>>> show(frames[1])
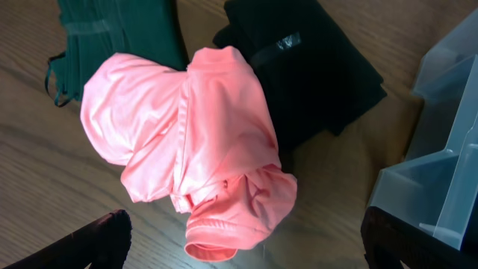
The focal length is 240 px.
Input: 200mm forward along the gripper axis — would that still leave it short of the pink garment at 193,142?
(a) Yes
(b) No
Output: b
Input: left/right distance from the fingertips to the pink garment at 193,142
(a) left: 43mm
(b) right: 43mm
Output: a
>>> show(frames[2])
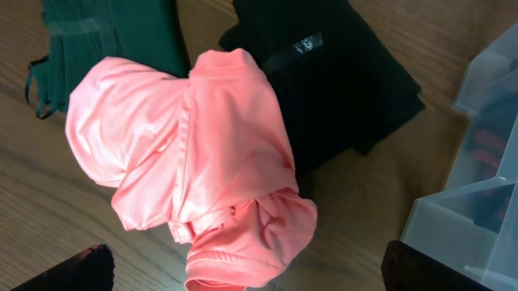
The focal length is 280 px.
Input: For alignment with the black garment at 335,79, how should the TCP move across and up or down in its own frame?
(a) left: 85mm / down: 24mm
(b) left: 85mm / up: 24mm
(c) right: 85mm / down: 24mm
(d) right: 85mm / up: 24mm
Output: d
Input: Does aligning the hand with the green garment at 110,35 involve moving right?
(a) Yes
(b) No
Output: b
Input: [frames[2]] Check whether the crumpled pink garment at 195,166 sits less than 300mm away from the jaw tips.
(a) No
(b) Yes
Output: b
